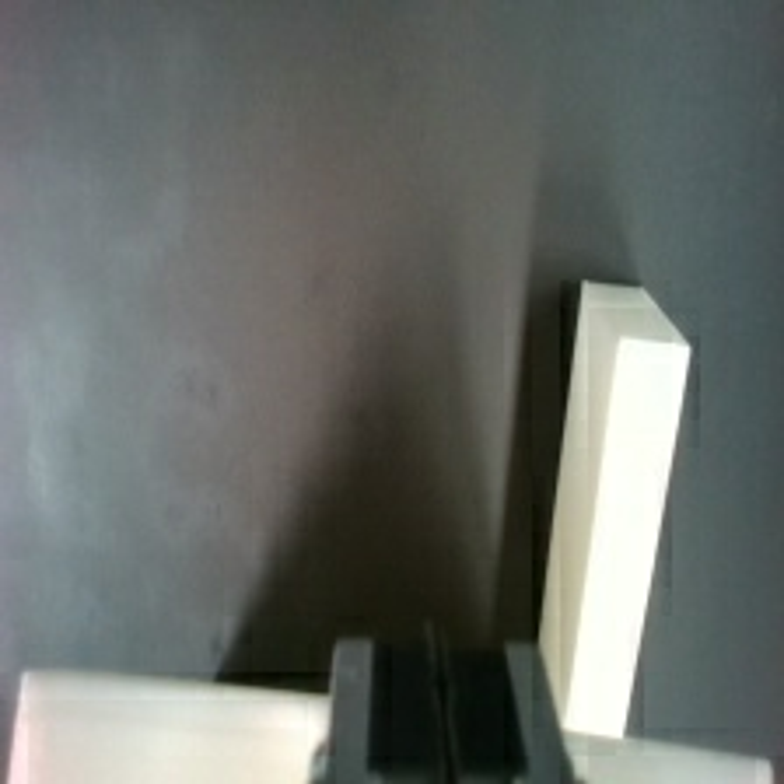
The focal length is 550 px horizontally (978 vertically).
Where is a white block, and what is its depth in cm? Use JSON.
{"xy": [631, 365], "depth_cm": 15.6}
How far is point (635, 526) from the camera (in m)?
0.166
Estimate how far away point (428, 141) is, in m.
0.169
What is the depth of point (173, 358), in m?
0.181
